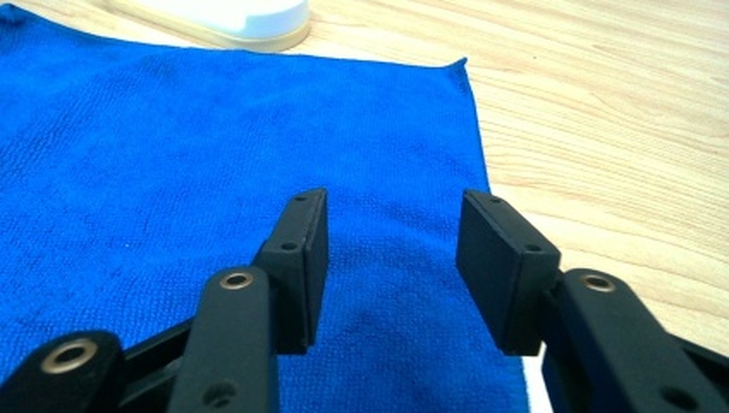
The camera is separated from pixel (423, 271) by 15.0 centimeters.
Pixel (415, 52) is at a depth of 24.9 centimeters.
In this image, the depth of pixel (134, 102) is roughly 20.3 centimeters.
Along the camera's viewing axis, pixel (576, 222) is 17.3 centimeters out.
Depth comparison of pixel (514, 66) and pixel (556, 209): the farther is pixel (514, 66).
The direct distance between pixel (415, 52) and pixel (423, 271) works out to 16.2 centimeters.
